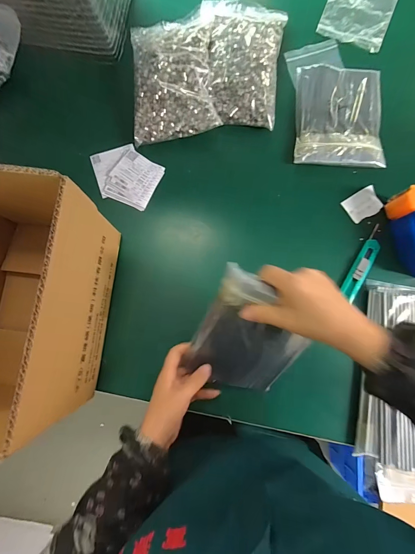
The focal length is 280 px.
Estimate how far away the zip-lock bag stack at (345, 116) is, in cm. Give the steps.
Edge pixels: (334, 66), (334, 165)
True span ≈ 17.2 cm
Span in pixels = 165 - 66 = 99 px
Depth = focal length × true span / span in pixels = 280 × 17.2 / 99 = 48.6 cm
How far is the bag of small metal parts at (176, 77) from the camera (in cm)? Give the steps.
Edge pixels: (175, 21), (175, 139)
True span ≈ 20.1 cm
Span in pixels = 139 - 21 = 118 px
Depth = focal length × true span / span in pixels = 280 × 20.1 / 118 = 47.7 cm
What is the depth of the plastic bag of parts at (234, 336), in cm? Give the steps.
Edge pixels: (264, 282), (215, 385)
True span ≈ 14.5 cm
Span in pixels = √((264 - 215)² + (385 - 282)²) = 114 px
Depth = focal length × true span / span in pixels = 280 × 14.5 / 114 = 35.6 cm
